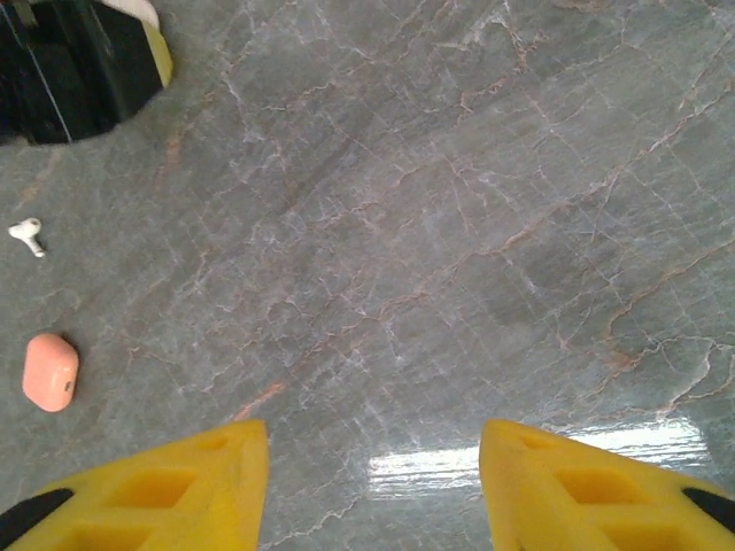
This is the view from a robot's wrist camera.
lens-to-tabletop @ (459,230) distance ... 9 inches
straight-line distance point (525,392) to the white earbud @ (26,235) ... 15 inches
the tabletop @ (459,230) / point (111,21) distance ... 8 inches
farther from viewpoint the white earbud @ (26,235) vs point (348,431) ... the white earbud @ (26,235)
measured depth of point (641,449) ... 8 inches
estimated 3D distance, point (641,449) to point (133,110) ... 12 inches
